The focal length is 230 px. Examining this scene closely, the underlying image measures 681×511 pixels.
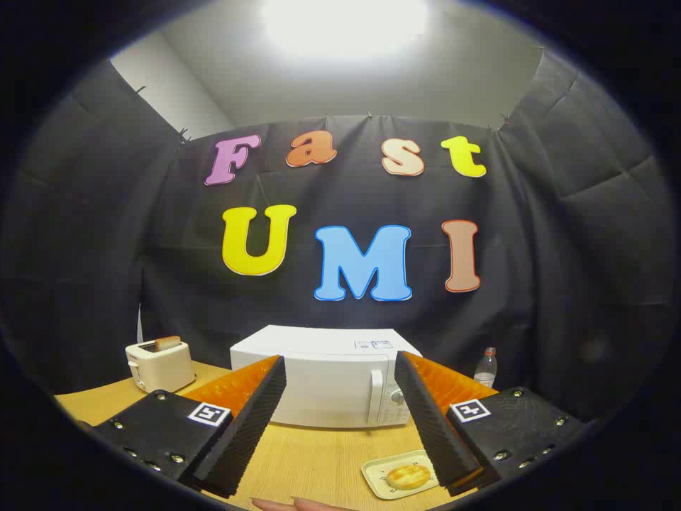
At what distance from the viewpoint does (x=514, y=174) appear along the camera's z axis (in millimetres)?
804

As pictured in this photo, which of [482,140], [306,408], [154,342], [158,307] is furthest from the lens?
[482,140]

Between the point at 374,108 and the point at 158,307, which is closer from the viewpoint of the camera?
the point at 158,307

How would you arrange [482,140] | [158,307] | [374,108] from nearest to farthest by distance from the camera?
1. [158,307]
2. [482,140]
3. [374,108]

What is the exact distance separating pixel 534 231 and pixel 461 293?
0.48 meters

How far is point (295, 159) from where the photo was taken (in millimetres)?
922

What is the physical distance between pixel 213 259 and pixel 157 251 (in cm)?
33.5

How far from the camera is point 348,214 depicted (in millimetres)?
842

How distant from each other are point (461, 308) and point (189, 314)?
1.05 meters

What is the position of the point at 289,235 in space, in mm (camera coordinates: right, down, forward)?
(-186, -86, 838)

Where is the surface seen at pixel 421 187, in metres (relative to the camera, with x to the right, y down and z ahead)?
(0.321, -0.310, 0.848)

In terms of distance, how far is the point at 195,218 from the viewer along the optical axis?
0.86 metres

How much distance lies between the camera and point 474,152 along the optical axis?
873mm

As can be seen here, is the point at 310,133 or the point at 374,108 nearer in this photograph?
the point at 310,133

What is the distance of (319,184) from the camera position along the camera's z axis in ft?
2.89

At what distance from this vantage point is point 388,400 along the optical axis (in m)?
0.39

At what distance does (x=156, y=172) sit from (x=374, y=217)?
3.613ft

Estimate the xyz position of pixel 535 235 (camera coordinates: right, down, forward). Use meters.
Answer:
(0.817, -0.105, 0.717)

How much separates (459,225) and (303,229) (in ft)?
1.92

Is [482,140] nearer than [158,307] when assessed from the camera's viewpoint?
No

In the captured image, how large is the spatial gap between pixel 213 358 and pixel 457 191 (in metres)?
1.26

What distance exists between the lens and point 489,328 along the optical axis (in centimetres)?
68.3

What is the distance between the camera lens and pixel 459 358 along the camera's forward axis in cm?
68.9
